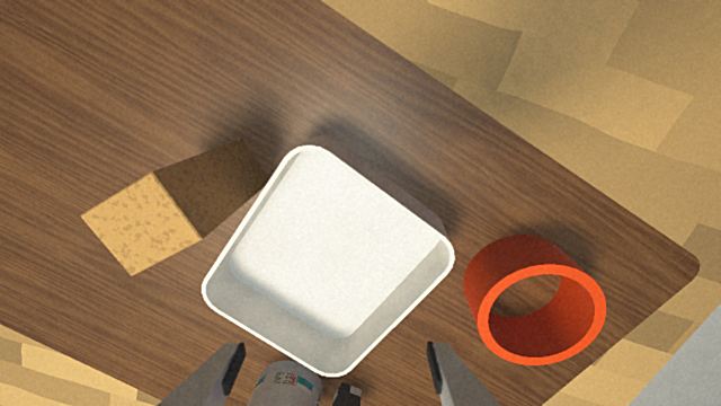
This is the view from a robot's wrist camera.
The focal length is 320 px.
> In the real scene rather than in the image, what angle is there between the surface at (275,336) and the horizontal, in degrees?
around 89°
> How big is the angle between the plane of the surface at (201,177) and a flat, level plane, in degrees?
around 90°
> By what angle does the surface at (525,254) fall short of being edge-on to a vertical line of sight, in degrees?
around 0°
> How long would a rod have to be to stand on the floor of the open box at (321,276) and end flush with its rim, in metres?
around 0.042 meters
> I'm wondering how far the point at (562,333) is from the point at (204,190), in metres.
around 0.288 meters
